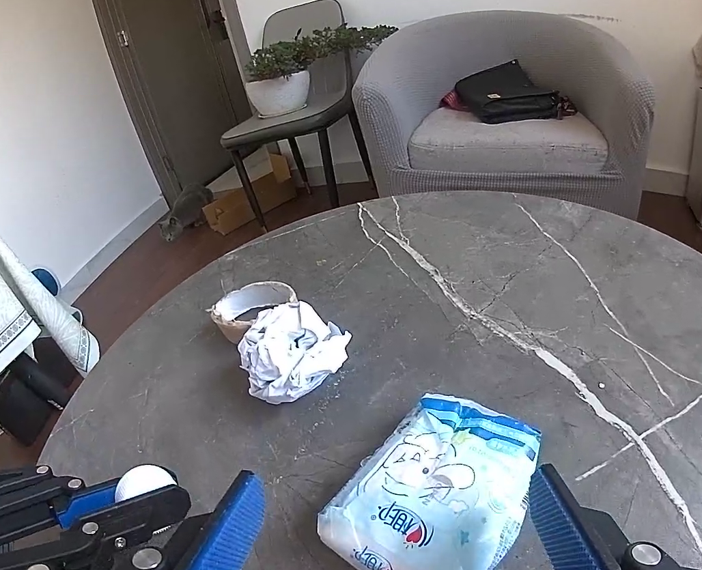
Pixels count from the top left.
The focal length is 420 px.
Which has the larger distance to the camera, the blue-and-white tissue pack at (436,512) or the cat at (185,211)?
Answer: The cat.
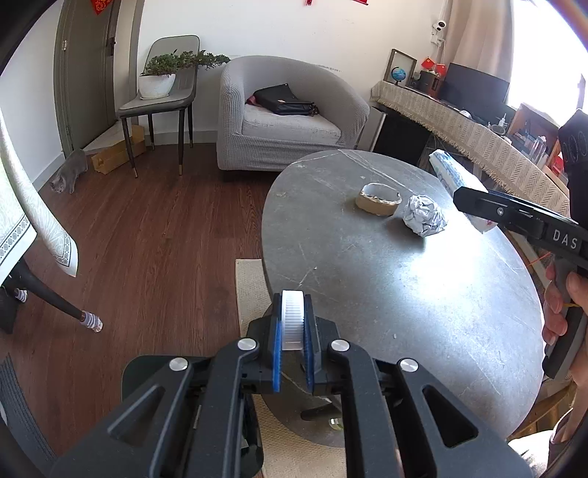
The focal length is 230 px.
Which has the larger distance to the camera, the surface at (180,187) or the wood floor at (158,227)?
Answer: The surface at (180,187).
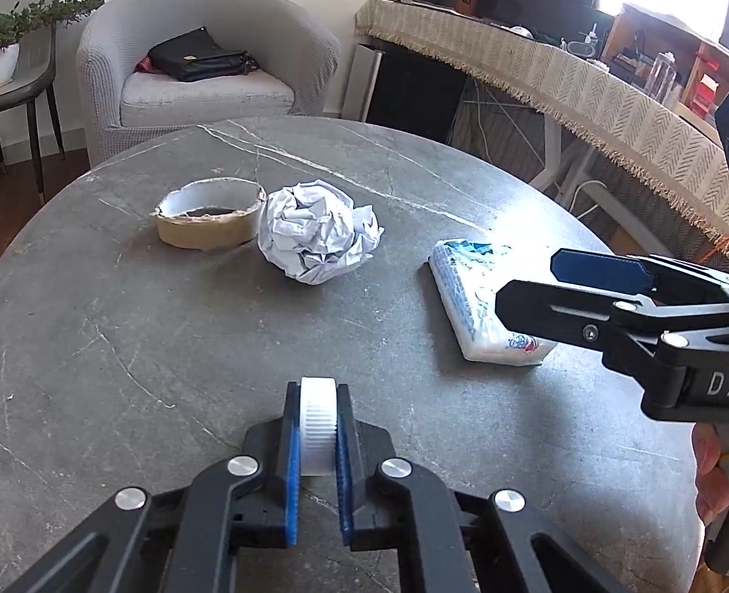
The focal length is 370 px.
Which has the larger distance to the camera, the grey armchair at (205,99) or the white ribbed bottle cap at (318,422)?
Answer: The grey armchair.
